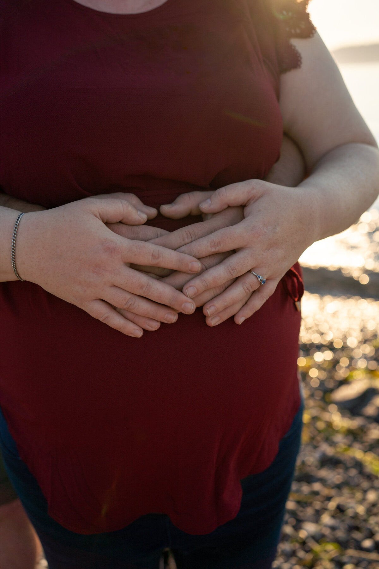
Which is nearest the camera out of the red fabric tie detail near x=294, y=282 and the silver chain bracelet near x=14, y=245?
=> silver chain bracelet
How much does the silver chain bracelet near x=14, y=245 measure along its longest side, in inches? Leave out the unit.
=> 2.4
